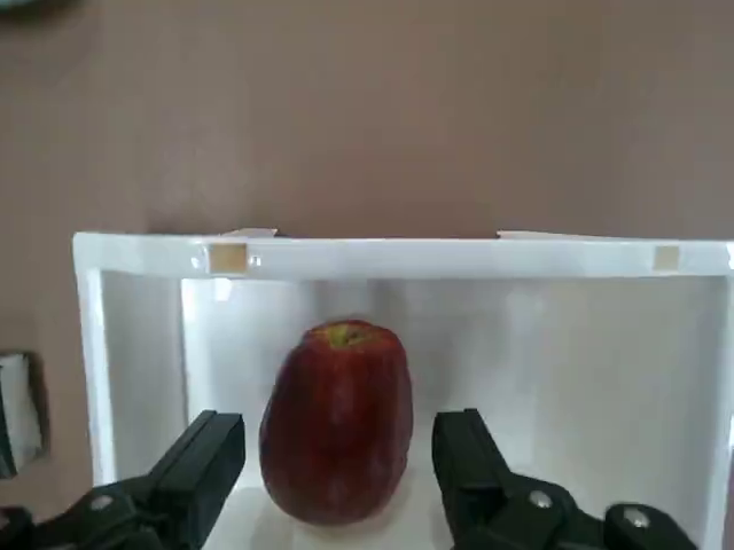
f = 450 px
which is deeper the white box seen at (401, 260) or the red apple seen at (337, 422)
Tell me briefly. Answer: The red apple sits farther back.
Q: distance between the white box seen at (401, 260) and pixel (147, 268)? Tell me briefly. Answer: Somewhere around 2.8 inches.
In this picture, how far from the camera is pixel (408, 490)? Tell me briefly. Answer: Around 9.3 inches.
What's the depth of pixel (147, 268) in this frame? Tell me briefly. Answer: 4.9 inches or so.
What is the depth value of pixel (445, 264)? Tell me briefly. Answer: Around 5.0 inches.
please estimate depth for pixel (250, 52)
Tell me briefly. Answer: I'd estimate 8.4 inches.
